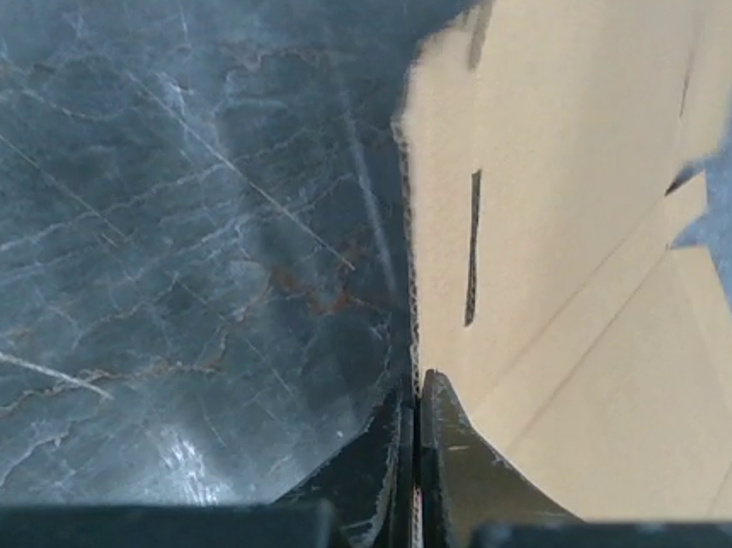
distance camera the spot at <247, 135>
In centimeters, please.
21.8 cm
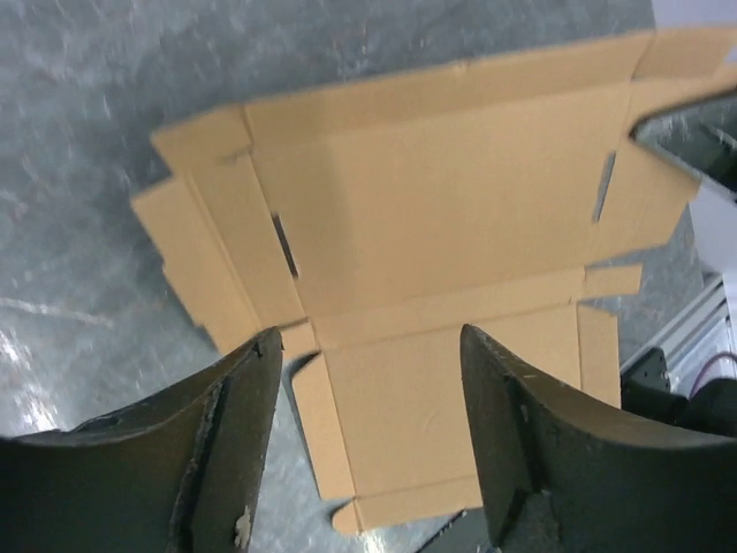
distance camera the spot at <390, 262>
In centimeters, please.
28.4 cm
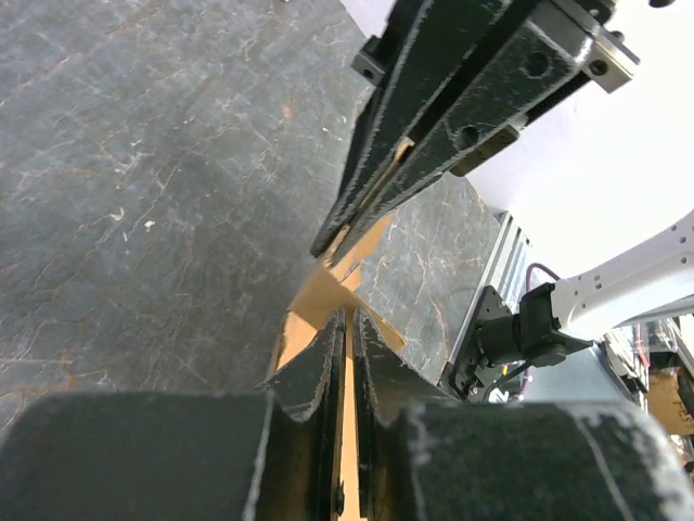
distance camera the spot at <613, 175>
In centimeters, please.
68.6 cm
